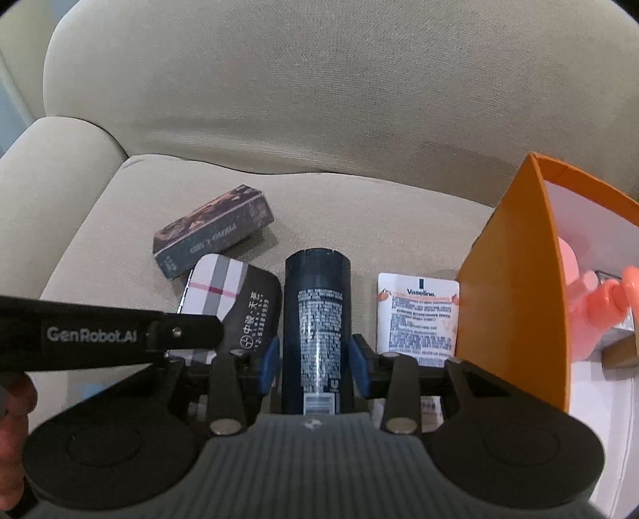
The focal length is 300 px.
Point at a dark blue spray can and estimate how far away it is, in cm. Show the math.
Pixel: (317, 319)
Edges: (283, 331), (350, 331)
Size in pixels = 350 - 283 = 67 px
Real size ~ 3.1 cm
Distance from the camera = focal length * real size / size in pixels = 300 * 3.1 / 67 = 13.9 cm
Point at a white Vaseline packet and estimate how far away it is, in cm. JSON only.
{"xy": [419, 315], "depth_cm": 16.2}
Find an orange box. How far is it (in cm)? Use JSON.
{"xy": [515, 288], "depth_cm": 9.9}
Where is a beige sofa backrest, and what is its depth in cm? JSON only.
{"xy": [319, 88], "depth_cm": 21.5}
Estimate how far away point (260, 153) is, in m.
0.271
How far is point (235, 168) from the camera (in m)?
0.288
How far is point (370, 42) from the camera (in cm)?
17.8
